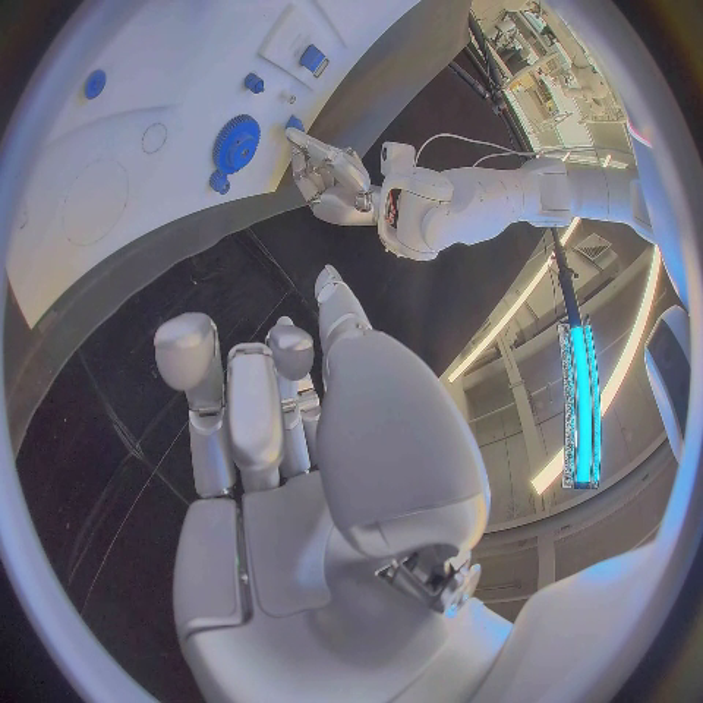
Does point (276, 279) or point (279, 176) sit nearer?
point (279, 176)

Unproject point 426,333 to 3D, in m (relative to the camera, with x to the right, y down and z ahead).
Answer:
(0.534, -0.093, 1.210)

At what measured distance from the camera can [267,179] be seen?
277 mm

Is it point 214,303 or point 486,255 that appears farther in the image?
point 486,255

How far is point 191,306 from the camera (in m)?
0.61

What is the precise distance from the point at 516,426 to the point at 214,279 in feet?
10.97

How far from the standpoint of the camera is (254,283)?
832 millimetres

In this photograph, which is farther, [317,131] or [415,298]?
[415,298]

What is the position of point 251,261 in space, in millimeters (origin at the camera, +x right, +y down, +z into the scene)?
(-437, -337, 829)

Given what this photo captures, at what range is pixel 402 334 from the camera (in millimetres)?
1227

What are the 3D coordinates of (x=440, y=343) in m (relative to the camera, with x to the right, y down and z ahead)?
(0.645, -0.042, 1.240)

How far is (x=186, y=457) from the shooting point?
1.673 feet

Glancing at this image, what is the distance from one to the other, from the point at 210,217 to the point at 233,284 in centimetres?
61.0

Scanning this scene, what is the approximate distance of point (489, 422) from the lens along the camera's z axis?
2310 millimetres

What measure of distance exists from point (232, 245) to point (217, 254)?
81 millimetres

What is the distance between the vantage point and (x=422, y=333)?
121.6cm

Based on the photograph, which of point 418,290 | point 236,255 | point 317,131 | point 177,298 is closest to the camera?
point 317,131

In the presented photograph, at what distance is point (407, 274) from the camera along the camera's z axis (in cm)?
105.2

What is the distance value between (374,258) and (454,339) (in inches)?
27.64

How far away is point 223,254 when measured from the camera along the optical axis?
72.3 cm

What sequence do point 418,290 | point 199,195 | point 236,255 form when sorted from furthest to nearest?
point 418,290 > point 236,255 > point 199,195

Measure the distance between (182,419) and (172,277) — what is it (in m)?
0.42

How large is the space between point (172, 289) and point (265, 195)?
54.9cm
